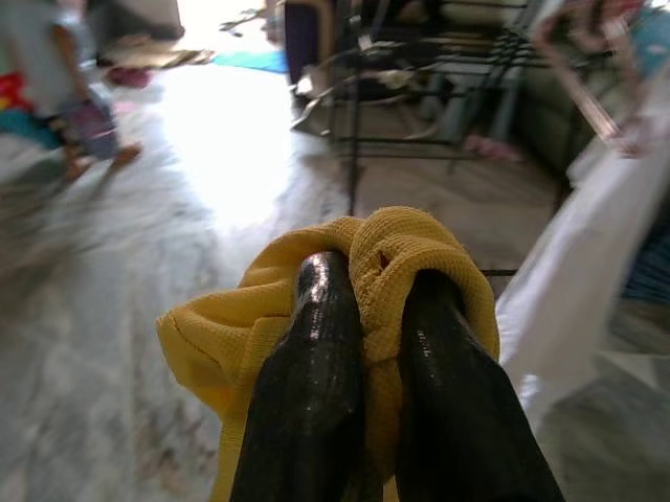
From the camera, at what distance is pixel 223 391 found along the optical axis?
0.371 ft

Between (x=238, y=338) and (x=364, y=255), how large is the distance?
0.152 feet

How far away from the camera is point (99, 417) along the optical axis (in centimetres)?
84.5

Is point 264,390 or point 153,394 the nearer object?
point 264,390

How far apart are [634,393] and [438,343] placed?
3.814 feet

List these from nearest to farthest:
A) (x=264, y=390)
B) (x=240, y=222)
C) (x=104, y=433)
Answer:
(x=264, y=390)
(x=104, y=433)
(x=240, y=222)

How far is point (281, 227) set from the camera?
4.311ft

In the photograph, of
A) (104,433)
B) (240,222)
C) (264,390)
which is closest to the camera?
(264,390)

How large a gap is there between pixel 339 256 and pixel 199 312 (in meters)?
0.054

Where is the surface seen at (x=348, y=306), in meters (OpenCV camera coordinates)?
(0.002, 0.009, 0.066)

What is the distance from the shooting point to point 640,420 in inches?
36.01

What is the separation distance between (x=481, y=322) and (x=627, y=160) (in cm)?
57.6

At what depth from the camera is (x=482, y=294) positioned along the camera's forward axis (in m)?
0.075

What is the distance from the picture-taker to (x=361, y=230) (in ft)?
0.269

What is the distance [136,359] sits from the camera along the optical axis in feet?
3.064

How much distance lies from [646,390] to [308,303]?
1.195 meters

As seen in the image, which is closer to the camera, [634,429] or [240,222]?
[634,429]

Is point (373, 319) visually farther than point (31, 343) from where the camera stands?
No

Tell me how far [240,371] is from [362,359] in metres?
0.048

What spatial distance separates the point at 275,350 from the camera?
6.2 centimetres

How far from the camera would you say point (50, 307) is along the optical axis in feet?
3.320

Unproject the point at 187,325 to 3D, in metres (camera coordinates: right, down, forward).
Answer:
(-0.040, 0.020, 0.117)

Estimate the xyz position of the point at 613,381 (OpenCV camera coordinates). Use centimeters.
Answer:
(64.5, 30.2, 98.5)
